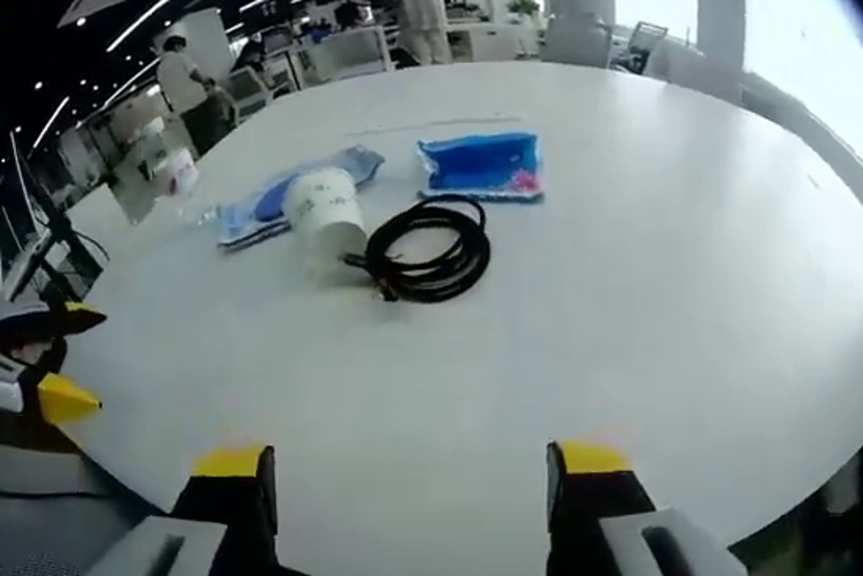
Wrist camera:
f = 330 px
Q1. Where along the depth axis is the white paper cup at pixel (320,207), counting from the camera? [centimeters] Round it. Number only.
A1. 25

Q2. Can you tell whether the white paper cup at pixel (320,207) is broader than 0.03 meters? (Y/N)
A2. Y.

